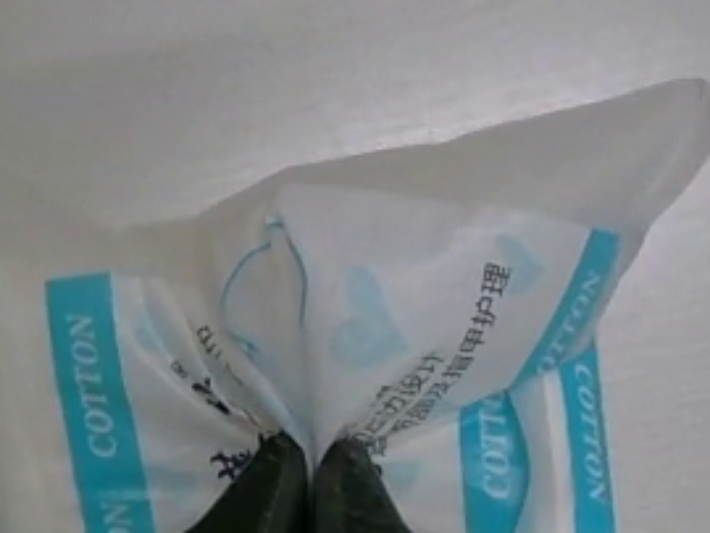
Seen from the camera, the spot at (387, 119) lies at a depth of 0.280 meters.
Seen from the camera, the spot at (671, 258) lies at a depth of 0.280 meters.
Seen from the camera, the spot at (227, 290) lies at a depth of 0.148 meters.
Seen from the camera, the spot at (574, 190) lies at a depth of 0.178 meters.
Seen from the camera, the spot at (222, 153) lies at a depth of 0.275 meters.
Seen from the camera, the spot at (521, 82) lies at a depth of 0.285 meters.
